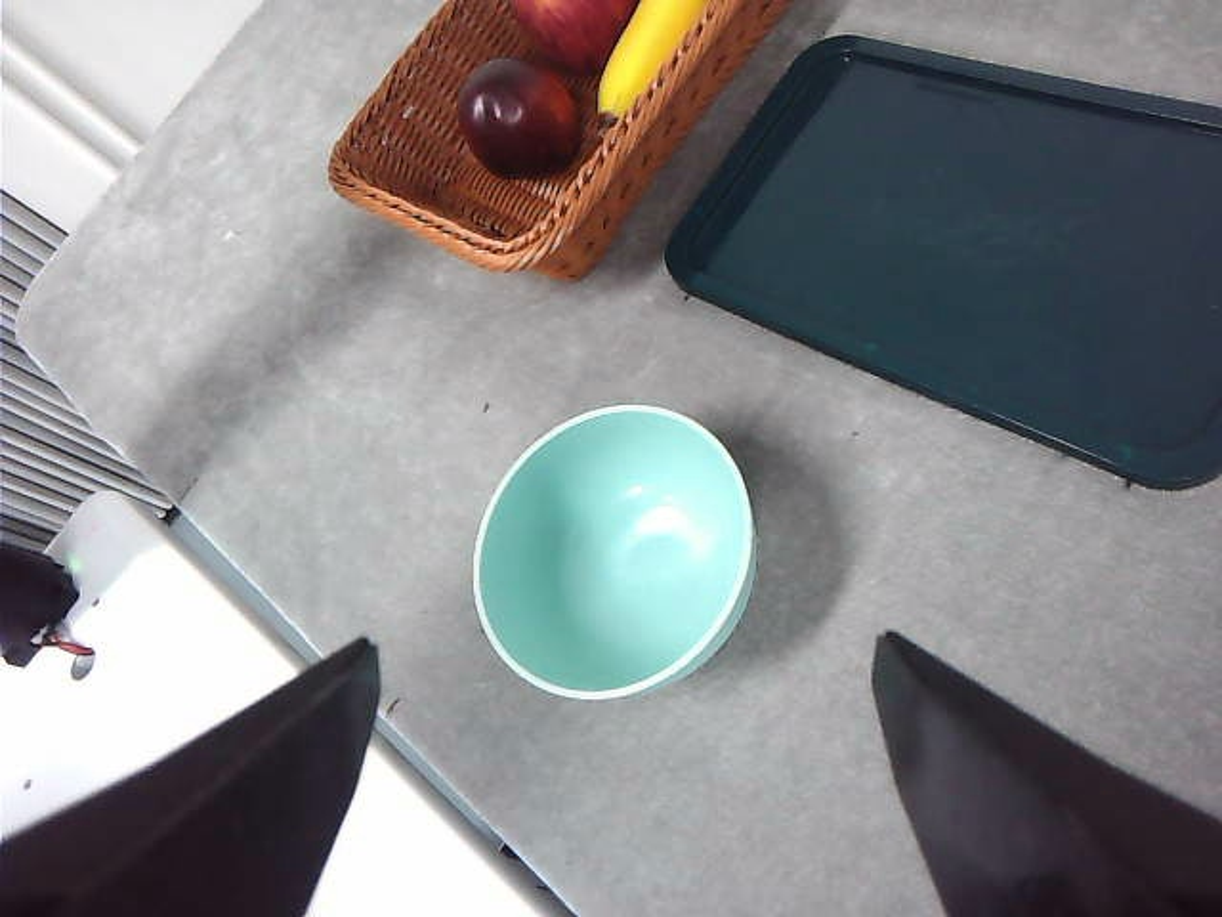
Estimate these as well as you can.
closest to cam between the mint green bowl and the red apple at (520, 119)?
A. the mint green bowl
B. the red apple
A.
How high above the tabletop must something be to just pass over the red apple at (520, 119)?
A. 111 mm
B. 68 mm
B.
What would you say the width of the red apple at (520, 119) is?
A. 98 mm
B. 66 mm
B.
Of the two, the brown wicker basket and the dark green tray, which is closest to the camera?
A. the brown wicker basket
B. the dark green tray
B.
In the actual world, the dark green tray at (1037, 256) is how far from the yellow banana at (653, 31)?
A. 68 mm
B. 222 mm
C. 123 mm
B.
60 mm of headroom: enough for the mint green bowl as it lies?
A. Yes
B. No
B.
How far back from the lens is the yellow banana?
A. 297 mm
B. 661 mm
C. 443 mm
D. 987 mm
C.
